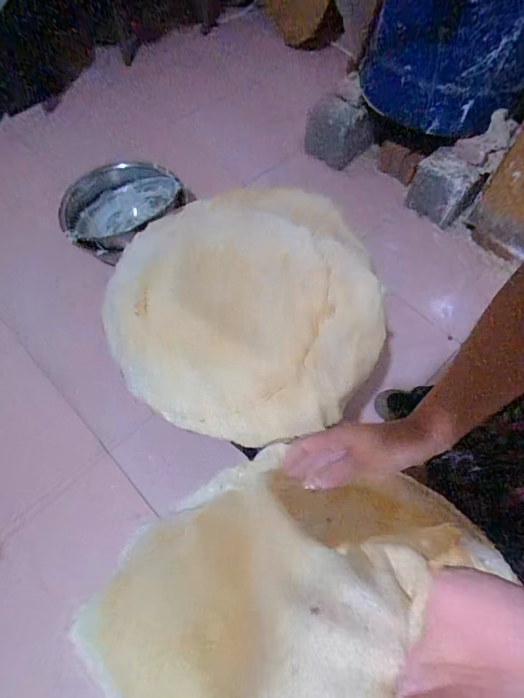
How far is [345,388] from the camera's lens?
0.681 metres

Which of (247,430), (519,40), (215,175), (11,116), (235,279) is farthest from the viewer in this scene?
(215,175)

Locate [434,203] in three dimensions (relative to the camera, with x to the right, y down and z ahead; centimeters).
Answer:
(57.2, -48.3, 132.7)

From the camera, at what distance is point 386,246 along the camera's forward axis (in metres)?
1.362

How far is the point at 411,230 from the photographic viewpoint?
4.486 feet

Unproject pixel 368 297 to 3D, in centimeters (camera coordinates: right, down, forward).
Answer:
(19.9, -9.7, 74.4)

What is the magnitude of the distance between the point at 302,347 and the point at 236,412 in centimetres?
16.1

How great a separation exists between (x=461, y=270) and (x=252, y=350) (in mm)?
988

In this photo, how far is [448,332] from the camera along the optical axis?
1251 mm

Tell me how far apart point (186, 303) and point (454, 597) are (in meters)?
0.607

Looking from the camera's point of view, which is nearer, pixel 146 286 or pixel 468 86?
pixel 146 286

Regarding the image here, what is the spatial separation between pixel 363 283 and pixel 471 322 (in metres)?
0.710

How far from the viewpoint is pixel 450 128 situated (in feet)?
4.069

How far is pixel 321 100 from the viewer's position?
1.238 m

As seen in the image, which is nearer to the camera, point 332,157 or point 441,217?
point 441,217

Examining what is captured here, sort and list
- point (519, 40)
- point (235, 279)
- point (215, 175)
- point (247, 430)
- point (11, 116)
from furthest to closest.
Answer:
point (215, 175), point (11, 116), point (519, 40), point (235, 279), point (247, 430)

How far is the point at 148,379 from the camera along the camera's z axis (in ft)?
2.146

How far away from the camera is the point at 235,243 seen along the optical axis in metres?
0.780

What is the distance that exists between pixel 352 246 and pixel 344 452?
19.56 inches

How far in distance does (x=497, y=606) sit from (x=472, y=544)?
46.4 cm

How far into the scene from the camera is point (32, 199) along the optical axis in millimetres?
1278

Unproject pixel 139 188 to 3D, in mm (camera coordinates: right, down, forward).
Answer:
(-407, -535, 1329)
